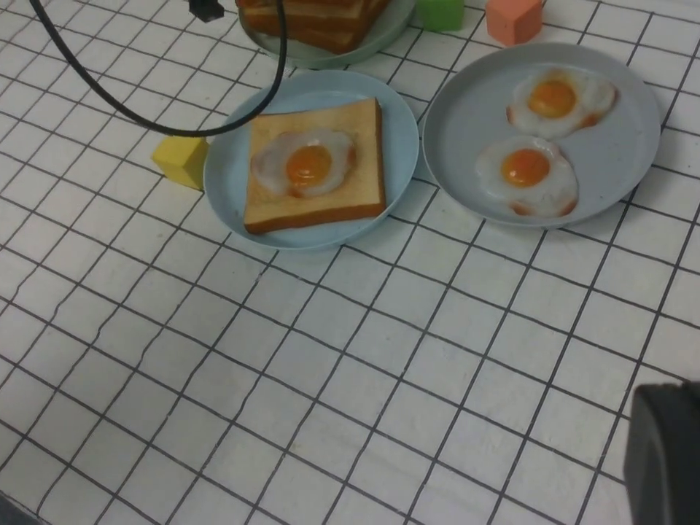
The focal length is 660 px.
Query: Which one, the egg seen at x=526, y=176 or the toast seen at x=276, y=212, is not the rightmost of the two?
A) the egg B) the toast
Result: B)
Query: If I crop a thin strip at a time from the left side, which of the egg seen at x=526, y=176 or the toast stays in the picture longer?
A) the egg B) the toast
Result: A)
